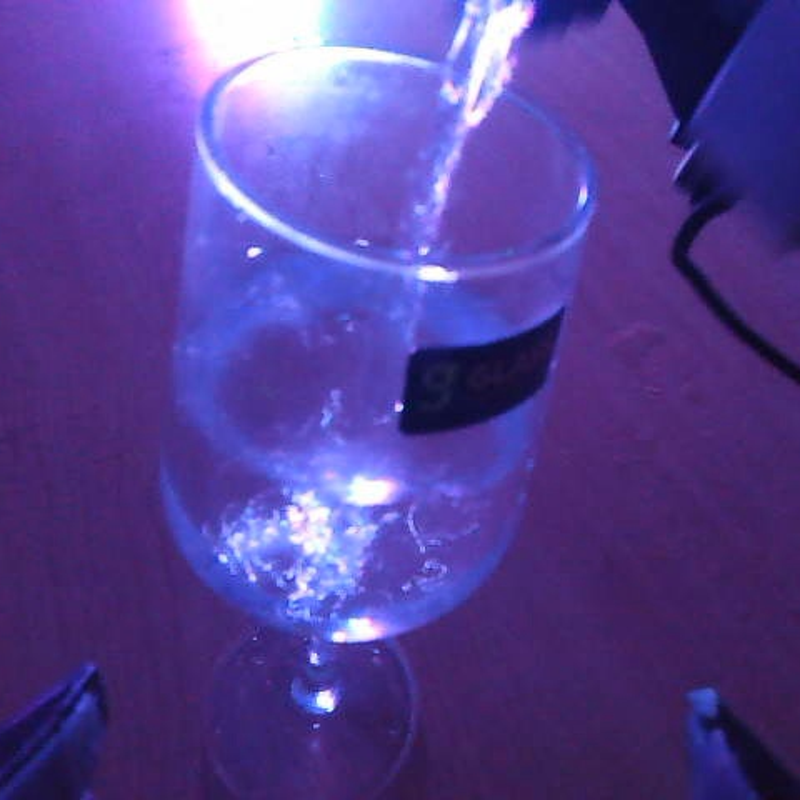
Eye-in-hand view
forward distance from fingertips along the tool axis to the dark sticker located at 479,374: 3 cm
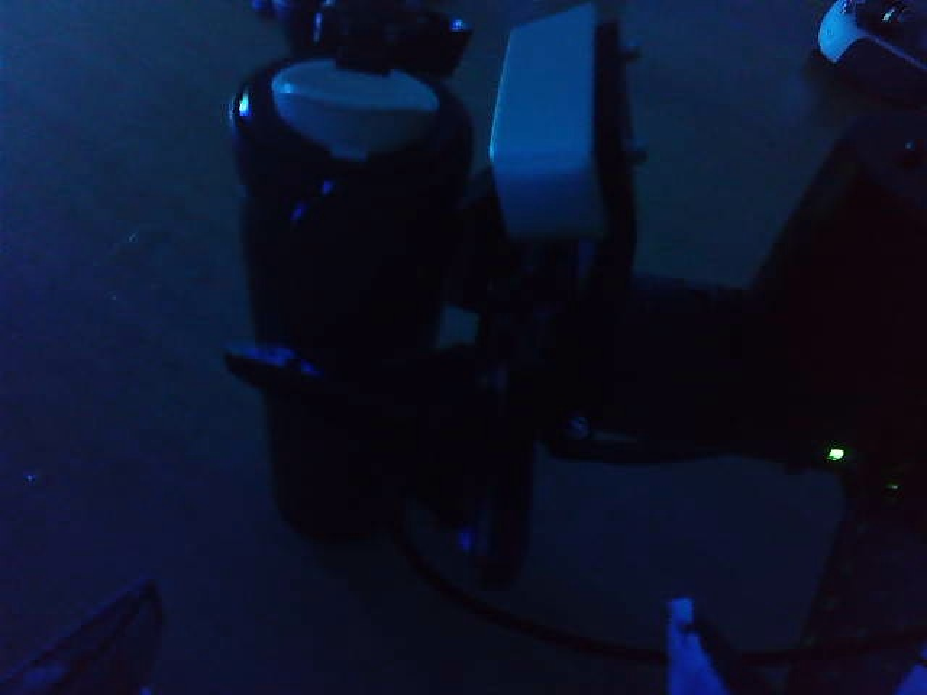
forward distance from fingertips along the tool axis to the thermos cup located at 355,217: 10 cm
